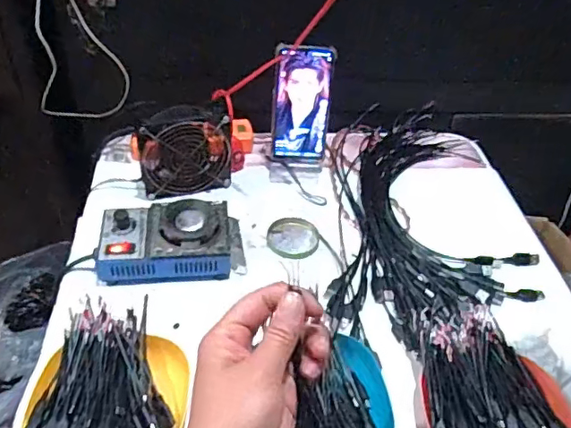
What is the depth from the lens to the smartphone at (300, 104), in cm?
75.4
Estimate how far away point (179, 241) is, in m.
0.62
